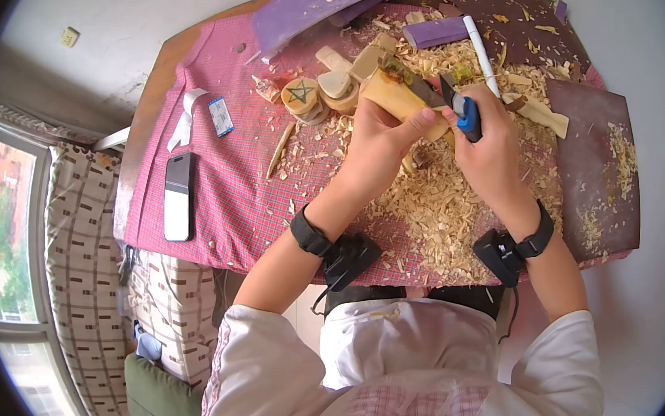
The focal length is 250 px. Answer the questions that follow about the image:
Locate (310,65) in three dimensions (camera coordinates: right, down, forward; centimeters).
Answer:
(-3.8, -22.2, 34.4)

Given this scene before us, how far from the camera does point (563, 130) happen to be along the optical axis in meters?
0.218

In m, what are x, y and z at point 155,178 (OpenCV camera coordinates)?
(-0.359, -0.055, 0.406)

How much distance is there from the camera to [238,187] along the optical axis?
0.347 m

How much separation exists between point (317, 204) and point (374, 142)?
8.0cm

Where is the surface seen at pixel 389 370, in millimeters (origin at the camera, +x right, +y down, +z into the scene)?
(83, 253, 319)

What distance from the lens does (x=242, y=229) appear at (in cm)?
33.0

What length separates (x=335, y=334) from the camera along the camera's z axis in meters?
0.426

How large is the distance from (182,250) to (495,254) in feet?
1.479

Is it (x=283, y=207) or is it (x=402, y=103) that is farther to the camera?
(x=283, y=207)

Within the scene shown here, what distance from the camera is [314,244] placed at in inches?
9.72

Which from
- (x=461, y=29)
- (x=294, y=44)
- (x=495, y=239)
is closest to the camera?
(x=495, y=239)

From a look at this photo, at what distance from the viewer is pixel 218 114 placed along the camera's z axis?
0.371m

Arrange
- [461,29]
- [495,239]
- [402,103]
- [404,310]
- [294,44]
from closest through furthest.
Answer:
[402,103] < [495,239] < [461,29] < [294,44] < [404,310]

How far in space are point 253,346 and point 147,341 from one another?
1.114 m

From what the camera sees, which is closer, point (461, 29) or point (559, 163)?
point (559, 163)

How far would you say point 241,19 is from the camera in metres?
0.413

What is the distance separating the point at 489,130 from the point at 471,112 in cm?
2.2

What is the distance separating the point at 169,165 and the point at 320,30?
1.179 feet

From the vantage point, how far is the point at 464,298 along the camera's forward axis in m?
0.407

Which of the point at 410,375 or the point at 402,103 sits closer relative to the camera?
the point at 402,103

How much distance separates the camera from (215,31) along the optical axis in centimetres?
43.0

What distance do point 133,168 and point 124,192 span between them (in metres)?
0.063
